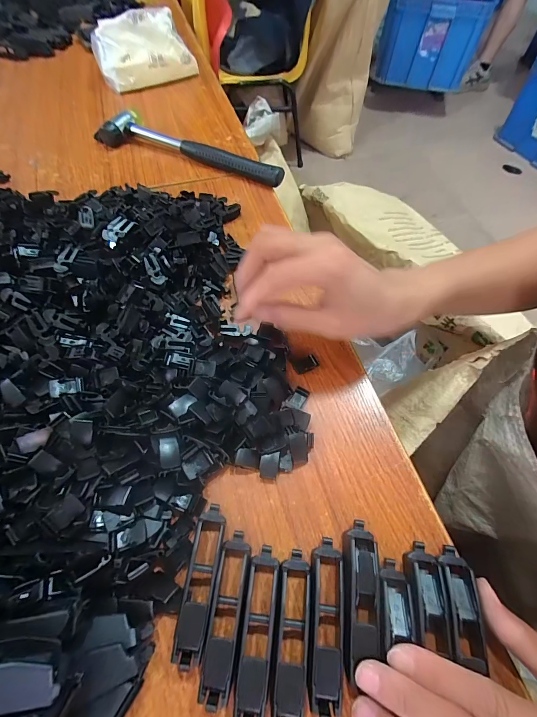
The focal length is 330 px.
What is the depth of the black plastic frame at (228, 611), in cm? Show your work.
Edges: (237, 532), (211, 711)
Physical span across the view ≈ 10.0 cm
Span in pixels = √((237 − 211)² + (711 − 532)²) = 181 px
Distance = focal length × physical span / span in pixels = 330 × 10.0 / 181 = 18.2 cm
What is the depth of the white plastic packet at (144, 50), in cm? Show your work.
Edges: (96, 62), (181, 38)
Physical span across the view ≈ 13.2 cm
Span in pixels = √((181 − 96)² + (62 − 38)²) = 88 px
Distance = focal length × physical span / span in pixels = 330 × 13.2 / 88 = 49.5 cm
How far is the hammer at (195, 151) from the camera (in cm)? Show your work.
Edges: (100, 126), (284, 172)
Physical span across the view ≈ 23.5 cm
Span in pixels = √((284 − 100)² + (172 − 126)²) = 190 px
Distance = focal length × physical span / span in pixels = 330 × 23.5 / 190 = 40.8 cm
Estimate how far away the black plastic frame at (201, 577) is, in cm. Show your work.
Edges: (214, 505), (183, 669)
Physical span across the view ≈ 9.5 cm
Span in pixels = √((214 − 183)² + (669 − 505)²) = 167 px
Distance = focal length × physical span / span in pixels = 330 × 9.5 / 167 = 18.8 cm
